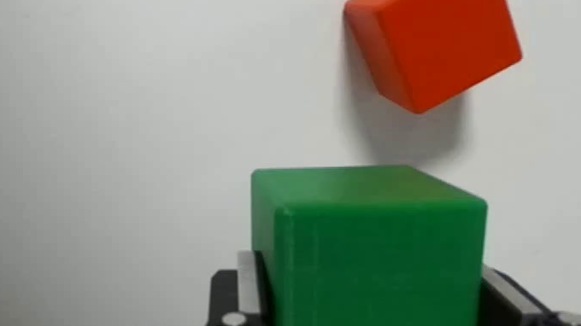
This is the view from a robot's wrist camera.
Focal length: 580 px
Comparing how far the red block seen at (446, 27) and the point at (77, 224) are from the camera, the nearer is the red block seen at (446, 27).
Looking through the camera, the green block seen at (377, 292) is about 14 cm away.
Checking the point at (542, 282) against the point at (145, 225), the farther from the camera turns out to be the point at (542, 282).
